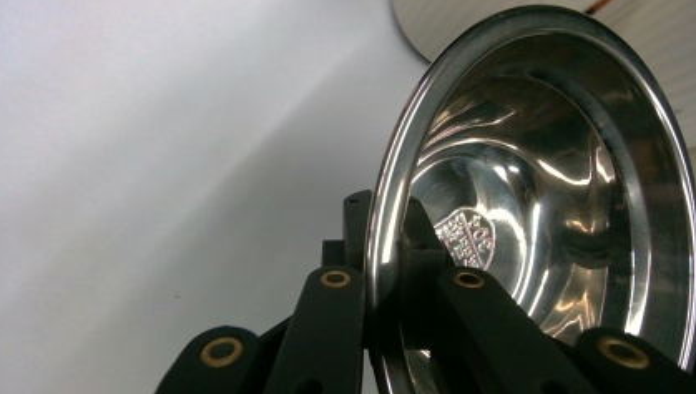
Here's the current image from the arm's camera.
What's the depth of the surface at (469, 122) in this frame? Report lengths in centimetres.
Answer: The surface at (469, 122) sits about 13.3 centimetres away.
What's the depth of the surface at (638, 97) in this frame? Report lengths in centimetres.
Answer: The surface at (638, 97) sits about 11.8 centimetres away.
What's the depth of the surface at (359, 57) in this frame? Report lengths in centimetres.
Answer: The surface at (359, 57) sits about 19.5 centimetres away.
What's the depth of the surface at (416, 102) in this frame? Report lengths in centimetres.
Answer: The surface at (416, 102) sits about 7.8 centimetres away.
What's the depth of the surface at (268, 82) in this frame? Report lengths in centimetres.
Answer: The surface at (268, 82) sits about 18.1 centimetres away.
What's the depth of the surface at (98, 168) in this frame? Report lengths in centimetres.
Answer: The surface at (98, 168) sits about 15.7 centimetres away.
